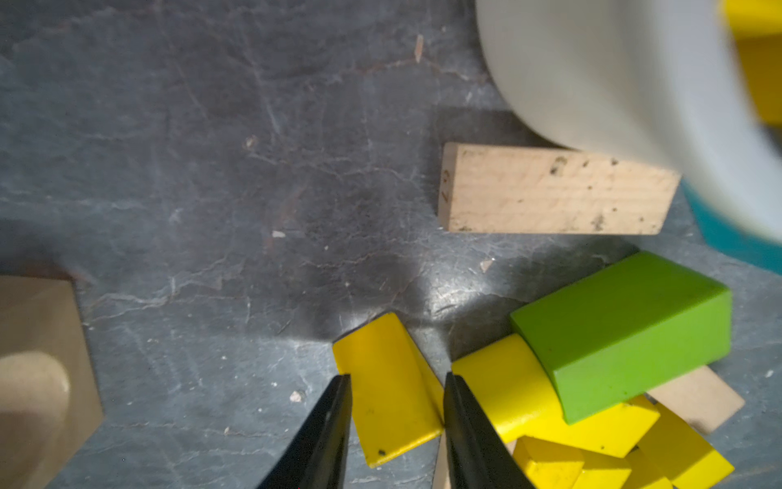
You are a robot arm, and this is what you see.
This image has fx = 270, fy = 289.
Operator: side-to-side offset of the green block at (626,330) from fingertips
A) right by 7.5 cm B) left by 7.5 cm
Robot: A)
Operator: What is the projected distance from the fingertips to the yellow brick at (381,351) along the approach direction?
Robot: 0.8 cm
